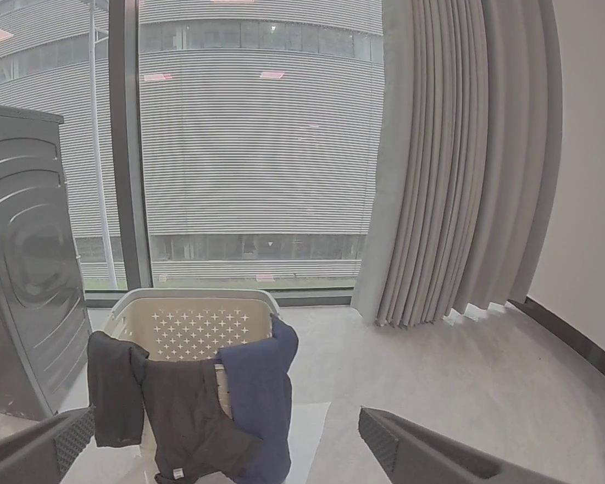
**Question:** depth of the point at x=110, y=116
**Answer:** 0.850 meters

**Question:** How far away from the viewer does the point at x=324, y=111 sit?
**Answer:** 1.197 meters

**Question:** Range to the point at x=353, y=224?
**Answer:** 1.402 meters

